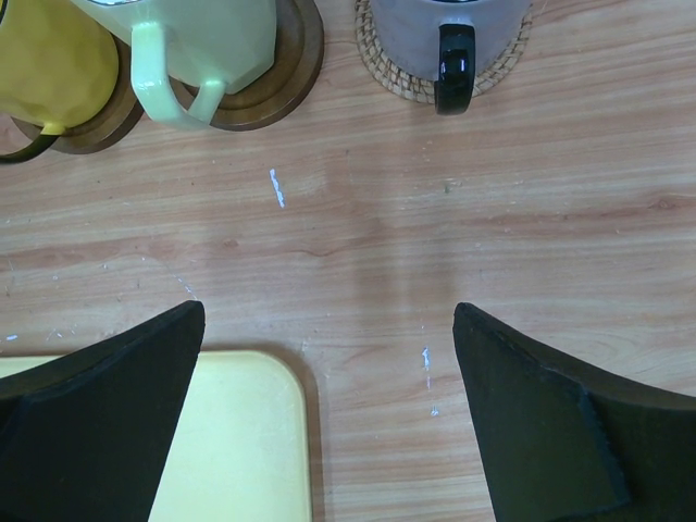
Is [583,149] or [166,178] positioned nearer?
[583,149]

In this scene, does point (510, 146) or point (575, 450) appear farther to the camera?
point (510, 146)

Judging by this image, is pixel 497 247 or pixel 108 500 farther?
pixel 497 247

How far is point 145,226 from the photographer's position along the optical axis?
0.29 meters

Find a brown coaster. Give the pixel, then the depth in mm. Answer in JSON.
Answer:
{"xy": [98, 125], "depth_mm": 282}

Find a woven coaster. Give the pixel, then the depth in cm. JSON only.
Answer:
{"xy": [397, 76], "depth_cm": 26.1}

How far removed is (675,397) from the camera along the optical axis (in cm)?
7.1

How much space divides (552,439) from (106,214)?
0.30 m

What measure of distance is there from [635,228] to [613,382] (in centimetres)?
20.4

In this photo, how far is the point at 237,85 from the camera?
0.25 meters

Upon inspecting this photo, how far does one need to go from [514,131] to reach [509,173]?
2.6 centimetres

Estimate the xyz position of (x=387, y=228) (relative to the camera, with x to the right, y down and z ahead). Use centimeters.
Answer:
(2.6, -1.8, 26.3)

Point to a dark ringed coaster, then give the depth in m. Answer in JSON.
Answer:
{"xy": [288, 65], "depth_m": 0.265}

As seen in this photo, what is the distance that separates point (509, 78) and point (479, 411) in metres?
0.21

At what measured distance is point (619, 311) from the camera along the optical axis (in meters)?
0.24

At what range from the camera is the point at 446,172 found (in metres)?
0.26

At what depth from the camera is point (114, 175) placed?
292 mm

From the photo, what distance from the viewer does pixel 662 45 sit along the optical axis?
0.24m

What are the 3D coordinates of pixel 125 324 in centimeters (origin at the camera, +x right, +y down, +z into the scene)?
(-14.9, 4.5, 28.6)

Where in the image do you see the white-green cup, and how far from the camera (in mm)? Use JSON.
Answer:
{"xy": [207, 44], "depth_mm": 198}

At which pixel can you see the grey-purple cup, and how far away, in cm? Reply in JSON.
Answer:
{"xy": [435, 16], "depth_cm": 18.0}

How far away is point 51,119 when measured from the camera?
0.26 m
